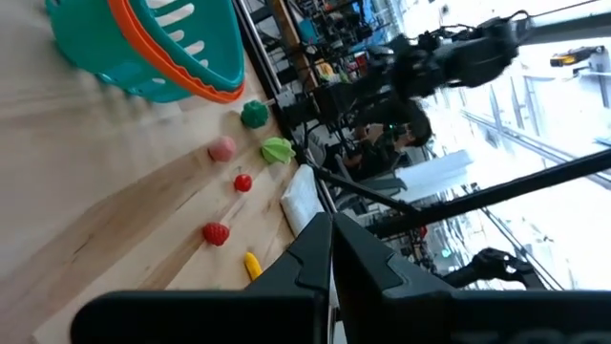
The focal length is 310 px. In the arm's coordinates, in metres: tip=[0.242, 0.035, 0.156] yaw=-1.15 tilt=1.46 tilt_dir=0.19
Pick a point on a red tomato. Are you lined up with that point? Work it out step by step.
Red tomato: at (242, 182)
Spot straight below the gripper: left of the picture
Offset right in the picture ≈ 0.117 m
Offset up in the picture ≈ 0.269 m
Picture right, in the arm's axes = (cos(yaw), sin(yaw)) = (cos(-1.15), sin(-1.15)) = (0.408, -0.913)
Picture up, in the arm's axes = (-sin(yaw), cos(yaw)) = (0.913, 0.408)
Move = offset right * picture right + offset up * picture up = 0.117 * (0.408, -0.913) + 0.269 * (0.913, 0.408) = (0.293, 0.003) m
Goal = tip + move = (0.242, 0.035) + (0.293, 0.003) = (0.535, 0.038) m
Distance to move = sqrt(0.293^2 + 0.003^2) = 0.293 m
Lined up (within 0.02 m)? 0.293 >= 0.02, so no
